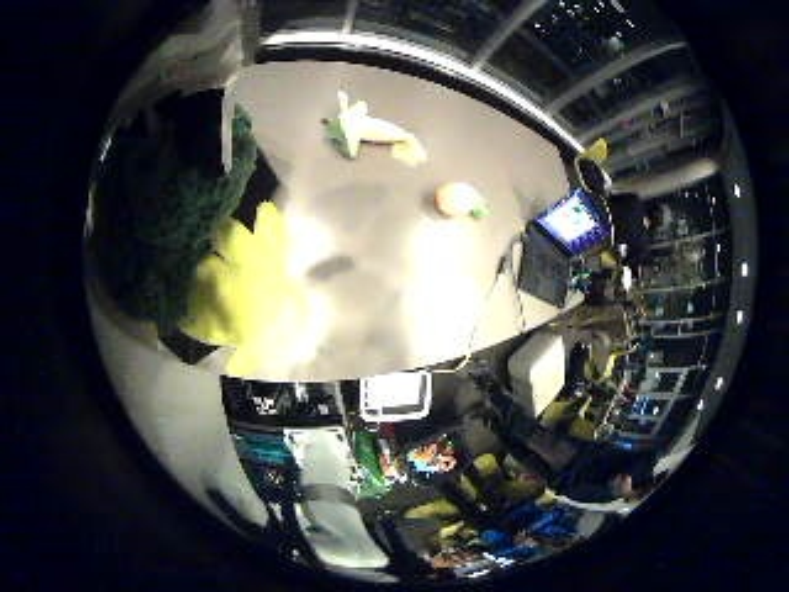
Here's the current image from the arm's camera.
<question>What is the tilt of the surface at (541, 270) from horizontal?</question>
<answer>0 degrees</answer>
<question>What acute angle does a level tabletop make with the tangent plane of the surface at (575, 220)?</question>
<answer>68 degrees</answer>
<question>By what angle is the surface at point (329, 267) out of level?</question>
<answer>0 degrees</answer>
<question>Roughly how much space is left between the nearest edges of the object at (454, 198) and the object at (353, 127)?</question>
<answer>10.2 cm</answer>
